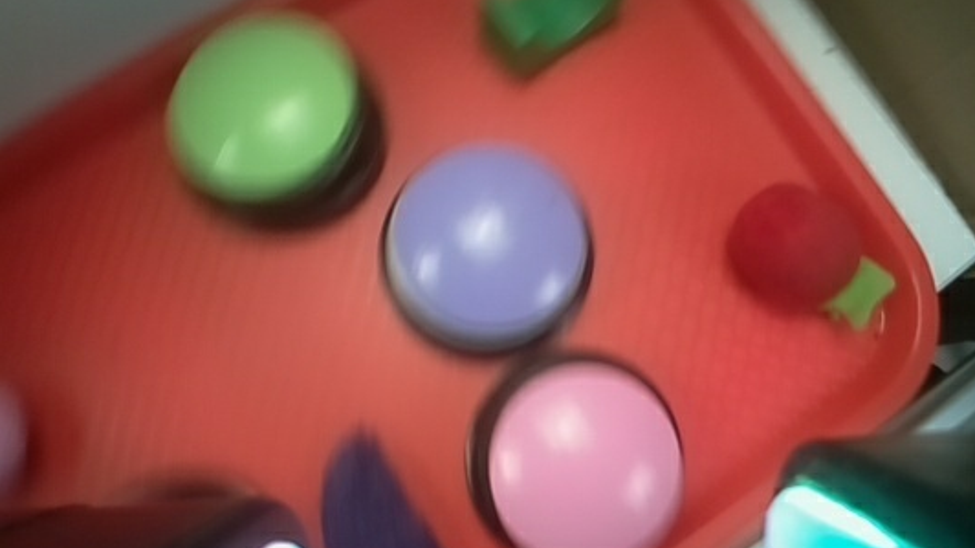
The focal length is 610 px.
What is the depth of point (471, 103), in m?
0.275
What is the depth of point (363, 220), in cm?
26.8
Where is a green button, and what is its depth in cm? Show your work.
Pixel: (262, 110)
Edge pixels: (169, 108), (356, 108)
Apparent size = 356 - 169 = 187 px
True size: about 7.8 cm
Distance from the camera = focal length * true size / apparent size = 610 * 7.8 / 187 = 25.4 cm
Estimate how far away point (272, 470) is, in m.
0.252
